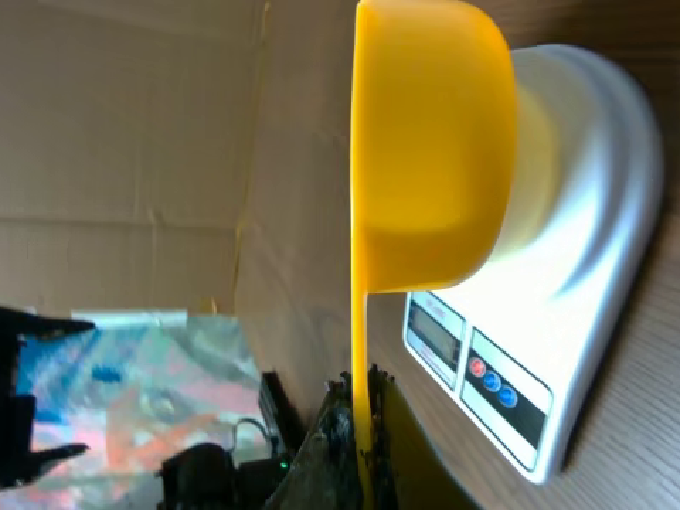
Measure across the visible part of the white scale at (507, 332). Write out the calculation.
Physical span ≈ 21.2 cm
Edges: (469, 417), (608, 62)
Apparent span = √((608 - 469)² + (417 - 62)²) = 381 px
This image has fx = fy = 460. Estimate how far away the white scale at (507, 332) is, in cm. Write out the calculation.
Depth = focal length × physical span / apparent span = 460 × 21.2 / 381 = 25.6 cm
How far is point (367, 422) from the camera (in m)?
0.074
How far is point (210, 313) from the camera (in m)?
1.071
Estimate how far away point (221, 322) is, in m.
1.089
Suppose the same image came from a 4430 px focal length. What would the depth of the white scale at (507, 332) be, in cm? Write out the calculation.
Depth = focal length × physical span / apparent span = 4430 × 21.2 / 381 = 246.5 cm
